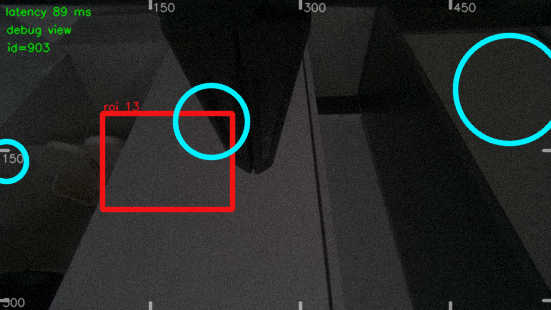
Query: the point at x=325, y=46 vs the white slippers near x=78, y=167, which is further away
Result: point at x=325, y=46
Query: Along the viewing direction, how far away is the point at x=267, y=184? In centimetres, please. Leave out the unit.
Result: 32.9
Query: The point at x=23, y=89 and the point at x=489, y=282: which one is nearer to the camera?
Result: point at x=489, y=282
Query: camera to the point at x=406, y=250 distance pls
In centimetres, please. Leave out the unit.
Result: 51.4
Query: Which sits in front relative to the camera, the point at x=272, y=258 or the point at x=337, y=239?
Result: point at x=272, y=258
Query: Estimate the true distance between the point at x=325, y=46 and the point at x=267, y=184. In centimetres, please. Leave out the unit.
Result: 52.2
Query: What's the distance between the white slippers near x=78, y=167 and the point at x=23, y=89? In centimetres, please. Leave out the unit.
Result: 15.9
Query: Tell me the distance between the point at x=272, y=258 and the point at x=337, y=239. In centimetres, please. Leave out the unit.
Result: 33.1
